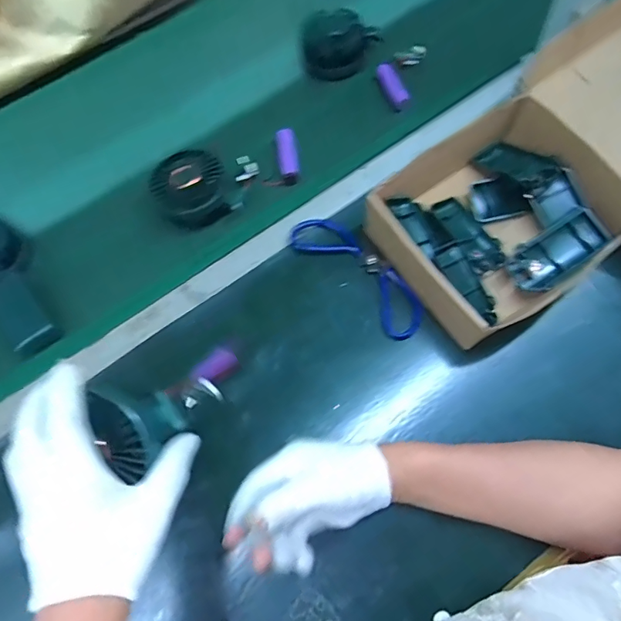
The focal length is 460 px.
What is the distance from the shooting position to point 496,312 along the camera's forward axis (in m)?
0.460

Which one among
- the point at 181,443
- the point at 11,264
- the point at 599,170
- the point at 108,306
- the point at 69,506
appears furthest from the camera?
the point at 108,306

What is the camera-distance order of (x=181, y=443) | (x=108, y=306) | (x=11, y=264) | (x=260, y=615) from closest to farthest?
(x=181, y=443)
(x=260, y=615)
(x=11, y=264)
(x=108, y=306)

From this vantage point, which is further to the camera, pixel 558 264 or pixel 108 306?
pixel 108 306

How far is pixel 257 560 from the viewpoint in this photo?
0.344m

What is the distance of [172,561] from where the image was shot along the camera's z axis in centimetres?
41.7

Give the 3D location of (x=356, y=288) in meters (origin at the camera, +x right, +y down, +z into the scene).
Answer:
(0.049, -0.022, 0.484)

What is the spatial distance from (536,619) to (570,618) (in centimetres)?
2.1

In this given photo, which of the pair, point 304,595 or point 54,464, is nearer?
point 54,464

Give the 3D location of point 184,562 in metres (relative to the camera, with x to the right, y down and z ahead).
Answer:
(-0.113, 0.229, 0.415)

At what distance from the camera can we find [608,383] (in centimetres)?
44.2

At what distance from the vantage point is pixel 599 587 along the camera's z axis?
0.849 ft

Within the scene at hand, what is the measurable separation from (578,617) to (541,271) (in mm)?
311

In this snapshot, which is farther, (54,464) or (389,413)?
(389,413)

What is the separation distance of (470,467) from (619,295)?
0.831 ft

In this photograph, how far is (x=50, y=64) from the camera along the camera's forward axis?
0.669 m

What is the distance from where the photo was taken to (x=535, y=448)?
373 mm

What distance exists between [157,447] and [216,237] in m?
0.381

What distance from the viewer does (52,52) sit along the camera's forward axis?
66.0 centimetres

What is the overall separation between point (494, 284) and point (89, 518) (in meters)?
0.401

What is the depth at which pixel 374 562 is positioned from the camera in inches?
15.56

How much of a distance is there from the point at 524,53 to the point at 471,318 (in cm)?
37.5

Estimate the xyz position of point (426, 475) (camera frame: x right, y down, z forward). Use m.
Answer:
(0.097, 0.138, 0.376)
